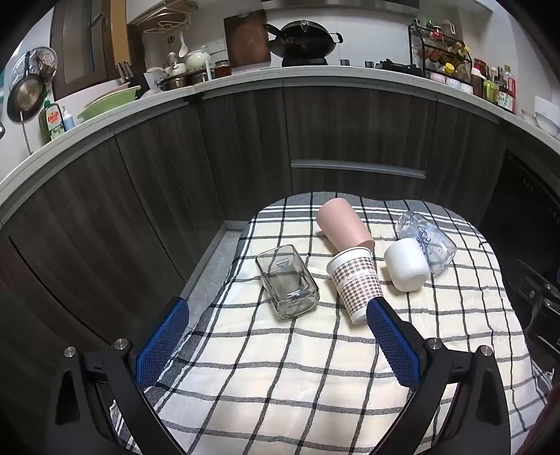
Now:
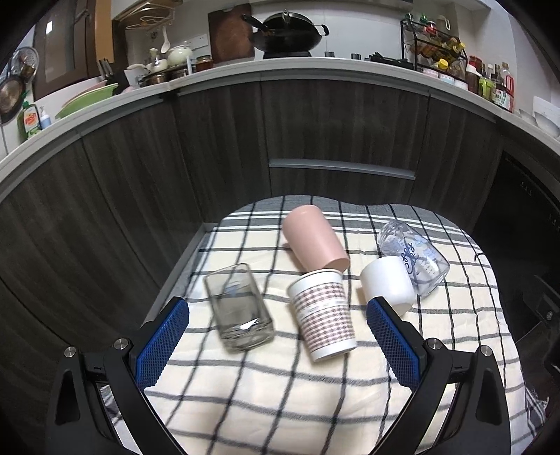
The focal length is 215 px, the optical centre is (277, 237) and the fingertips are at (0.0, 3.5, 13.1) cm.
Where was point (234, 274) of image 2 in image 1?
[276, 257]
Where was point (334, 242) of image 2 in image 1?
[362, 227]
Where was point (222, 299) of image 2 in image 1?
[270, 277]
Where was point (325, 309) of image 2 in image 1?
[361, 277]
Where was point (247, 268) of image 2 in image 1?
[292, 249]
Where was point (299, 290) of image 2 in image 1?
[338, 264]
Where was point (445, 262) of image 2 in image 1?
[453, 247]
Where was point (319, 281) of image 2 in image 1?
[355, 256]
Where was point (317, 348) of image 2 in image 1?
[356, 310]
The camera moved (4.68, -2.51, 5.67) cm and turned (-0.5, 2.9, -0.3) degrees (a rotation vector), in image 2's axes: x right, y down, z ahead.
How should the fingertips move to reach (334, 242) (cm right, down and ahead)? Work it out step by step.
In image 1: (362, 227)
Lens distortion: too large to triangulate
Estimated depth: about 29.6 cm
Right of the camera: about 8.0 cm
Down from the camera: about 0.7 cm
Offset = (right, down, depth) - fingertips = (8.0, 0.7, 29.6) - (0.0, 3.5, 13.1) = (8.0, -2.8, 16.5) cm
Would the fingertips close on that exact spot? no
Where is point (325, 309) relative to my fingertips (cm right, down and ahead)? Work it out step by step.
In image 1: (361, 277)
Lens distortion: small
Without the rotation = (361, 277) rotated by (0.5, -2.9, 0.3) degrees = (348, 275)
Parallax in y = 275 - 309 = -34 px
Pixels from centre = 275 - 237 = 38 px
Depth = (focal length * move down - pixels from centre * move ahead) / parallax = (215 * (-2.51) - 38 * 5.67) / (-34) = (-539.65 - 215.46) / (-34) = -755.11 / (-34) = 22.2 cm
Right of the camera: about 5.2 cm
Down from the camera: about 7.9 cm
Offset = (right, down, depth) - fingertips = (5.2, 7.9, 22.2) - (0.0, 3.5, 13.1) = (5.2, 4.4, 9.1) cm
Would the fingertips close on that exact spot? no
